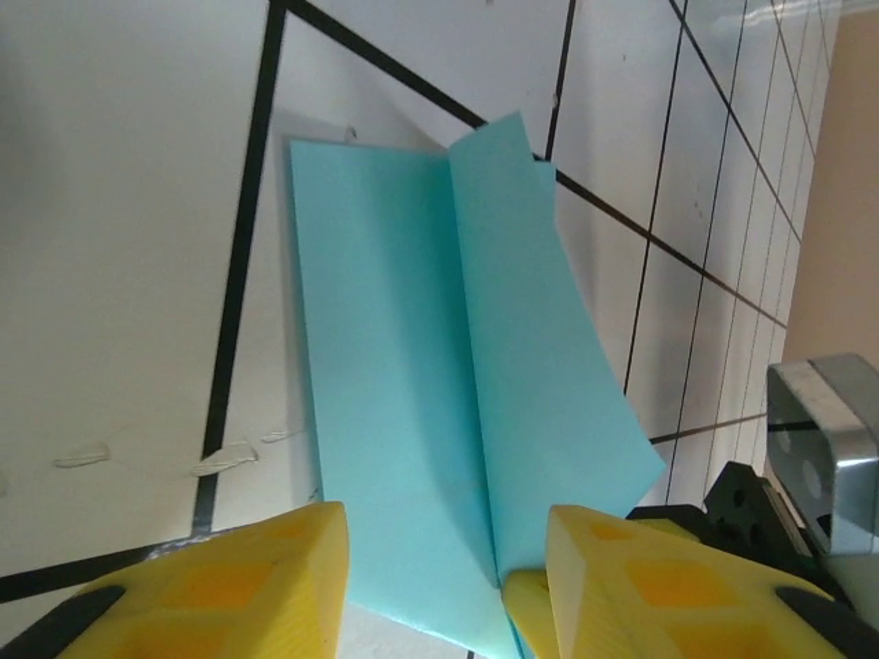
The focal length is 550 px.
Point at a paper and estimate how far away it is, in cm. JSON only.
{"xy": [434, 268], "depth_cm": 13.7}
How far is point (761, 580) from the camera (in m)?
0.07
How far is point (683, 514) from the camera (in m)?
0.19
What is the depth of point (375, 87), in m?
0.12
